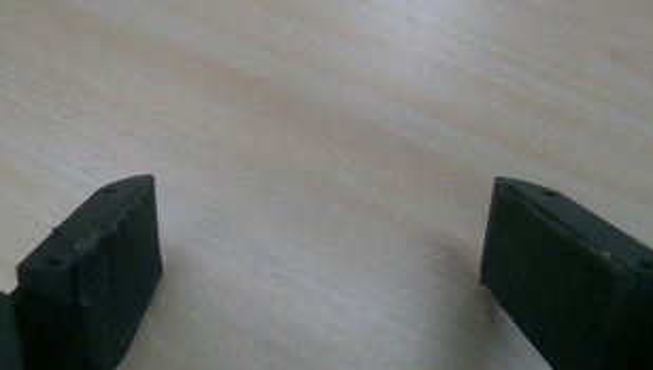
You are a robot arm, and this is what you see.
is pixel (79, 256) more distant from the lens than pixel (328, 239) no
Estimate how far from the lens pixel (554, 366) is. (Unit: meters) 0.076
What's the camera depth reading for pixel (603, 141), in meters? 0.137
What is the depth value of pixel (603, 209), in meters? 0.127
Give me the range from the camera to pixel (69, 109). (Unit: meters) 0.121
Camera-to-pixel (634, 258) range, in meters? 0.065
